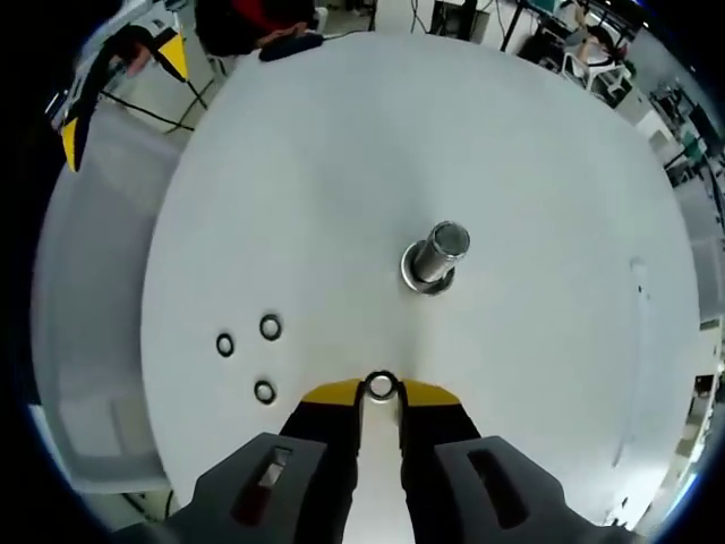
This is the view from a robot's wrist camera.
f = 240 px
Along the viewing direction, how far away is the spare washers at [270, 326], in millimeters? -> Close to 162 millimeters.
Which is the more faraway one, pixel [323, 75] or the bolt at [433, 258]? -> That's pixel [323, 75].
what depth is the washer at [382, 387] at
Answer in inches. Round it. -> 5 inches or so.
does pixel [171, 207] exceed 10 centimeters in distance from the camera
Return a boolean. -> true
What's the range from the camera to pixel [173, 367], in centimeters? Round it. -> Roughly 15 centimeters from the viewpoint.
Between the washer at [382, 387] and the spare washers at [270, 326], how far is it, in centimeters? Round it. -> That's roughly 9 centimeters.
